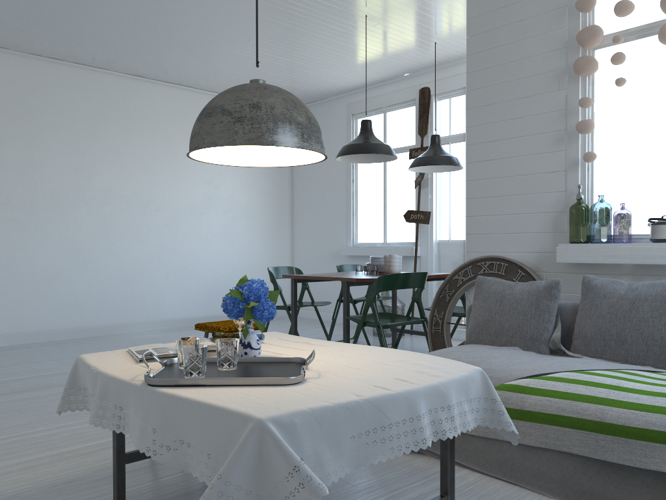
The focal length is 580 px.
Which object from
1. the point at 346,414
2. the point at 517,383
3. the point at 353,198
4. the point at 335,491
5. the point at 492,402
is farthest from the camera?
the point at 353,198

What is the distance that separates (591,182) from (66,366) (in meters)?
5.15

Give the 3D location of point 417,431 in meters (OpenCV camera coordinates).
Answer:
(0.29, 0.59, 1.99)

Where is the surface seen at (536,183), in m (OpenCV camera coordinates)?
(1.53, -0.58, 4.35)

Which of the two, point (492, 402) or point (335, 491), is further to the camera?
point (335, 491)

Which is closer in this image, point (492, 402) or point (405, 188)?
point (492, 402)

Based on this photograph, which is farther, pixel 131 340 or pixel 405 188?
pixel 405 188

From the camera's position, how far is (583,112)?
411cm

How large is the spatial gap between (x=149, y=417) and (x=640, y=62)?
3.78m

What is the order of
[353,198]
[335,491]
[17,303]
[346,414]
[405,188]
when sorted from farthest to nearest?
[353,198] → [405,188] → [17,303] → [335,491] → [346,414]

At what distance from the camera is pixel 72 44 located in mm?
6989

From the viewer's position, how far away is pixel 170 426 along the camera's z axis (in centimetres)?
193

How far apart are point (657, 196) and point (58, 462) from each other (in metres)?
4.03

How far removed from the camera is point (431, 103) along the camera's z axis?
7.96 metres

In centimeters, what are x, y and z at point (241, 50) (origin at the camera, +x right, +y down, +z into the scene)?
(-114, -262, 720)

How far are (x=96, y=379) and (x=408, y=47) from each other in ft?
19.8

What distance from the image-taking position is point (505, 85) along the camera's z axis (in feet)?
14.8

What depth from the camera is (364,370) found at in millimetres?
2284

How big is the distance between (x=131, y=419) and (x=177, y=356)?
29 cm

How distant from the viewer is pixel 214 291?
919cm

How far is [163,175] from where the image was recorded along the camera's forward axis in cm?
858

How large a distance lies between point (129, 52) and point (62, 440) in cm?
531

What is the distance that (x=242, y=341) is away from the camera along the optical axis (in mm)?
2433
